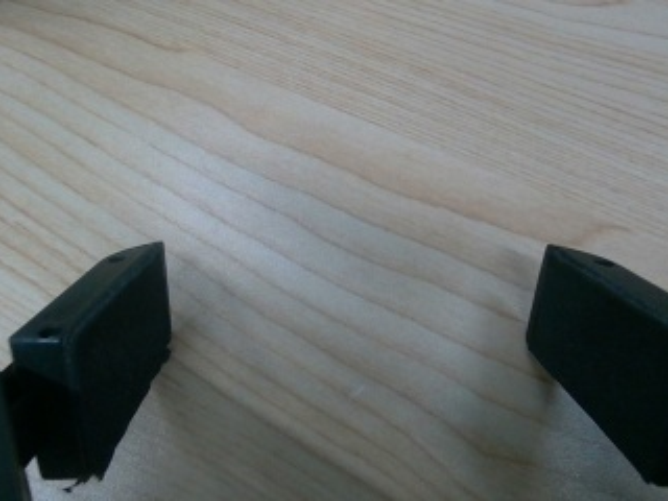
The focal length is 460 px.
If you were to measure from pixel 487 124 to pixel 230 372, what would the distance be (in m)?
0.10

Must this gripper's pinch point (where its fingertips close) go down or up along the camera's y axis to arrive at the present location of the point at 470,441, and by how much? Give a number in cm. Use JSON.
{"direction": "down", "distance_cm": 3.2}

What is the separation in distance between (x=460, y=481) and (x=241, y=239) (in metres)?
0.07

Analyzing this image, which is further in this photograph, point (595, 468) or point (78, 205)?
point (78, 205)

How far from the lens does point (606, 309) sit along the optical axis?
0.243 feet

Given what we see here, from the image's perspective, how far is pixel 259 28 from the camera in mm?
149

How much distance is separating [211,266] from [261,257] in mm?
12

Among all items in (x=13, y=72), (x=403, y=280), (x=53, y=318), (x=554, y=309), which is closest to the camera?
(x=53, y=318)

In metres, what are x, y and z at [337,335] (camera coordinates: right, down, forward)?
(0.001, 0.019, 0.102)

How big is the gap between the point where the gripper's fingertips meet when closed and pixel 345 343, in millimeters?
18

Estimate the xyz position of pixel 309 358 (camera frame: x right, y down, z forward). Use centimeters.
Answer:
(-0.5, 2.4, 10.0)

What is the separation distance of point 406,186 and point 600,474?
2.98 inches

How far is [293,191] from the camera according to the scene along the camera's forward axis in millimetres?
120

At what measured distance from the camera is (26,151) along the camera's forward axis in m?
0.12

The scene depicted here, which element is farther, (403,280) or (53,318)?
(403,280)

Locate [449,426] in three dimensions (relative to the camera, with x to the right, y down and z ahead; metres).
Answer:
(0.024, 0.036, 0.095)

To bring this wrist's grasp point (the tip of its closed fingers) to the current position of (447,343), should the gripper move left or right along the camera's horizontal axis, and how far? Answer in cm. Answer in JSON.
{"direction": "right", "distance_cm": 2.4}

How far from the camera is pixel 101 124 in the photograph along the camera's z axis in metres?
0.13

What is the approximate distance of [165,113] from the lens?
0.426ft

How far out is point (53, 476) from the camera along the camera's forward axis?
6.1 cm

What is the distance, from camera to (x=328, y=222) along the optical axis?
116 millimetres

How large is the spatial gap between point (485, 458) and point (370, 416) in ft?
0.08

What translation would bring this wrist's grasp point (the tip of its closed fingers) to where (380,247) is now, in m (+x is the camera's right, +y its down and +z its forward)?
(0.010, -0.007, 0.000)

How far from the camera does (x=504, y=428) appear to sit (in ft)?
0.31

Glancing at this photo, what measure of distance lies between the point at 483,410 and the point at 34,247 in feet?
0.37

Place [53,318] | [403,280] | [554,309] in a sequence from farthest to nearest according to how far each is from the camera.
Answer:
[403,280] > [554,309] > [53,318]

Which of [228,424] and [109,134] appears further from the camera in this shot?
[109,134]
